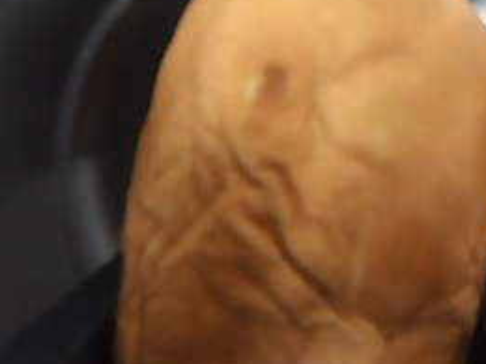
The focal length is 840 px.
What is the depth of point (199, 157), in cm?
8.9
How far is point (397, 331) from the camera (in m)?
0.086
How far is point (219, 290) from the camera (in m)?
0.086
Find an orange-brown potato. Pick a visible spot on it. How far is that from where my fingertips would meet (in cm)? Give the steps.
Where the fingertips would meet: pixel (289, 276), depth ≈ 12.3 cm
Orange-brown potato: pixel (314, 226), depth ≈ 8.4 cm
Forward = object depth − fingertip depth = 8.4 − 12.3 = -3.9 cm
Right of the fingertips ≈ 0.2 cm
Down from the fingertips ≈ -1.4 cm
Distance = √(forward² + right² + down²) = √((-3.9)² + 0.2² + (-1.4)²) = 4.1 cm
